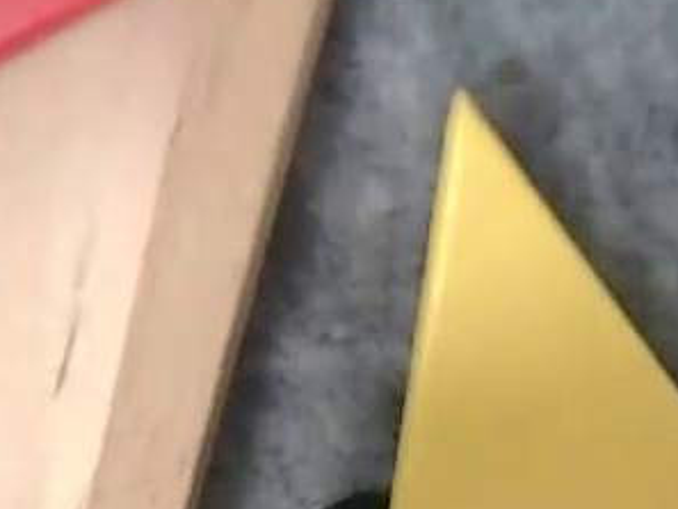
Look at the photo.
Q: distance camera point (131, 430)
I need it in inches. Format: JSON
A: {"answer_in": 4.1}
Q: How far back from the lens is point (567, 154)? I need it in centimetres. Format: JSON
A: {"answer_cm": 10.1}
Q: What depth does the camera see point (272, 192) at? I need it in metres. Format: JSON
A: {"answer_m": 0.099}
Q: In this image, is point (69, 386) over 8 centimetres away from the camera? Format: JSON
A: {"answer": true}
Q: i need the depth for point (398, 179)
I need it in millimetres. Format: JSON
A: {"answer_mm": 104}
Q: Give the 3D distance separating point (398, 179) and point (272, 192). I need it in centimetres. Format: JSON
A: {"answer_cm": 1.3}
